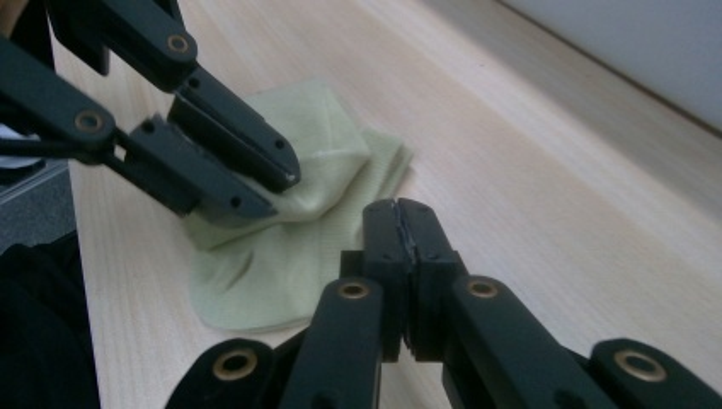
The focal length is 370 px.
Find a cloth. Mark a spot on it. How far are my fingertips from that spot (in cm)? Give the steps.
Where the fingertips would meet: at (389, 226), depth: about 11.2 cm
Cloth: at (281, 273), depth: about 14.4 cm
Ahead = object depth - fingertip depth = 14.4 - 11.2 = 3.2 cm
Right of the fingertips: about -3.9 cm
Down from the fingertips: about 2.0 cm
Total distance = sqrt(ahead^2 + right^2 + down^2) = sqrt(3.2^2 + (-3.9)^2 + 2.0^2) = 5.4 cm
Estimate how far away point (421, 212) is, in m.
0.087
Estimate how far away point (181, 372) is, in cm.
13.0
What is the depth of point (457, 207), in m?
0.146
